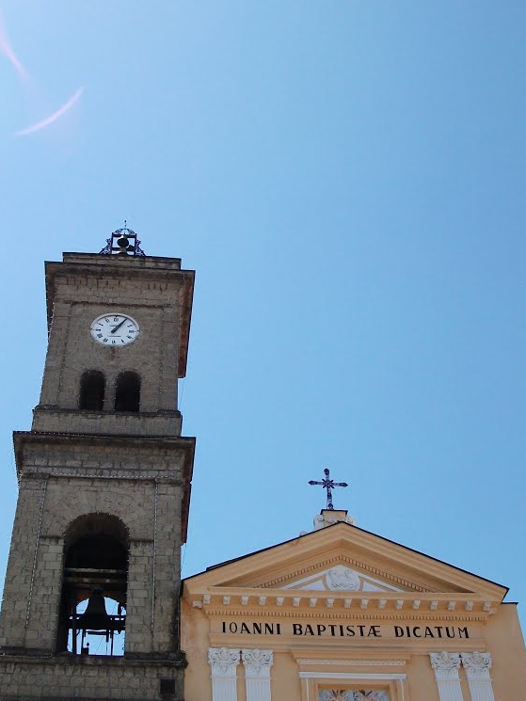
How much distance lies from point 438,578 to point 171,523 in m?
5.42

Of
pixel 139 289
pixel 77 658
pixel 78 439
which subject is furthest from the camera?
pixel 139 289

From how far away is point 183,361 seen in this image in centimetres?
2777

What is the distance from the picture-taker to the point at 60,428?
22606 mm

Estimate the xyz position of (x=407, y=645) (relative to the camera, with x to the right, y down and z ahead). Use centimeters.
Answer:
(274, 558, 1964)

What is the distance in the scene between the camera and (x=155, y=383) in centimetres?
2403

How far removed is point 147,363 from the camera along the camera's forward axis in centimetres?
2451

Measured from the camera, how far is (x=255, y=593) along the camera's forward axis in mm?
19584

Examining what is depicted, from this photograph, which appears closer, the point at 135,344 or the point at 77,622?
the point at 77,622

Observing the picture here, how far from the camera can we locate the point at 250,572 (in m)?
20.2

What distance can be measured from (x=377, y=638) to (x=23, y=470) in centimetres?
790

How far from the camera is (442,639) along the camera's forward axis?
1987cm

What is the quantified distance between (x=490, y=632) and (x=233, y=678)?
5.17 metres

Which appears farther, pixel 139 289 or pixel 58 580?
pixel 139 289

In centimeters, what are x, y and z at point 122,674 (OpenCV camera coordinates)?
(-250, 578, 1846)

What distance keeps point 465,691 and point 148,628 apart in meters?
5.97

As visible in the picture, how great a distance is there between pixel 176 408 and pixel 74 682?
714 cm

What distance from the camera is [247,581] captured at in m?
20.1

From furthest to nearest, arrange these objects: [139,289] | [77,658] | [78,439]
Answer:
[139,289] > [78,439] > [77,658]

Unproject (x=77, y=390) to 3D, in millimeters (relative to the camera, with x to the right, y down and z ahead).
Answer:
(-4219, 899, 23732)

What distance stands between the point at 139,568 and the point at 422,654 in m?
5.62

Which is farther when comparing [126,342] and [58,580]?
[126,342]

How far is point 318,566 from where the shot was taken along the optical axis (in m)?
20.6
